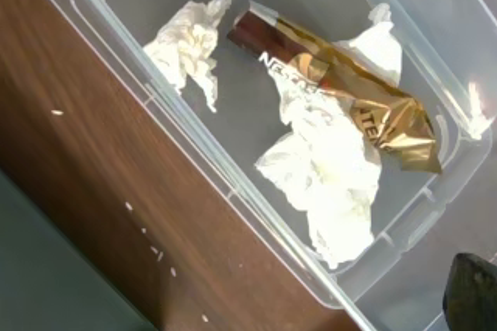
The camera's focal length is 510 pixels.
How far do I shift left or right to line up with the gold wrapper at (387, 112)? A rough figure will do.
=> Roughly 12 cm to the right for the gold wrapper.
What advance is still needed to bring the fingertips level with the gold wrapper? A rough figure will do.
=> Roughly 22 cm ahead of the tips.
